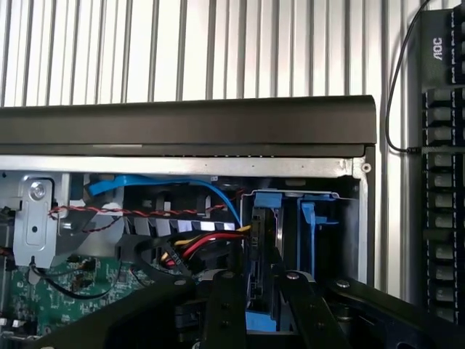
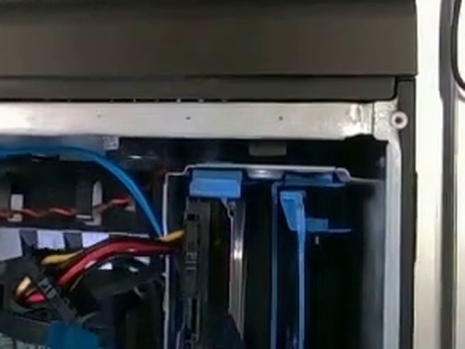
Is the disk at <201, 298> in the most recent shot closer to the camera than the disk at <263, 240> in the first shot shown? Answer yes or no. No.
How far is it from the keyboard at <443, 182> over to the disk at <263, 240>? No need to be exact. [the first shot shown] 202mm.
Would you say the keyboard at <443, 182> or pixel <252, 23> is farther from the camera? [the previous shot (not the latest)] Pixel <252, 23>.
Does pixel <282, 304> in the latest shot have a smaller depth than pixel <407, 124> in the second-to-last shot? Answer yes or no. Yes.
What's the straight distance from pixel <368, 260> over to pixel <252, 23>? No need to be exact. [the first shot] 317mm.
